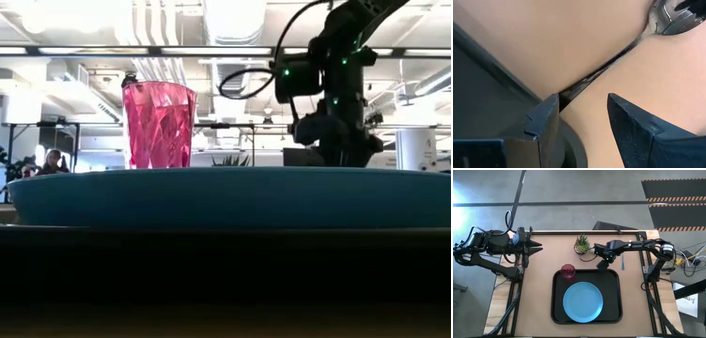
Q1. Which way should the end effector shift to line up with the dark spoon at (676, 8), left or right?
A1. Right

Q2. I need the approach-axis distance from the fingertips to the dark spoon at (676, 8).
A2. 5.0 cm

Q3. Is moving up or moving down in the wrist cam view what aims the gripper at the dark spoon at (676, 8)?
A3. Up

